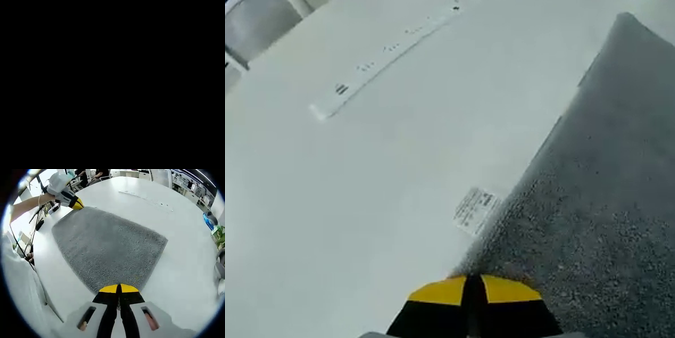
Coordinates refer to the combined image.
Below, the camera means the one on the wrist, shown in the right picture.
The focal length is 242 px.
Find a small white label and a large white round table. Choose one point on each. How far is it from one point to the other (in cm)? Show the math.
Small white label: at (475, 209), depth ≈ 15.2 cm
Large white round table: at (334, 209), depth ≈ 16.3 cm
Gap across the image ≈ 11.3 cm
Depth gap = 16.3 - 15.2 = 1.1 cm
Straight-line distance = sqrt(gap across the image^2 + depth gap^2) = sqrt(11.3^2 + 1.1^2) = 11.4 cm
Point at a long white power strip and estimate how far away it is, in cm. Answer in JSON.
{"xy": [385, 56], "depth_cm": 25.6}
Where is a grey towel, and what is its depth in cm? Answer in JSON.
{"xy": [641, 198], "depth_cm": 12.6}
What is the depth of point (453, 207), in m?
0.154
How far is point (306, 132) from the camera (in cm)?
21.2
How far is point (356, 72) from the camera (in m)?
0.250
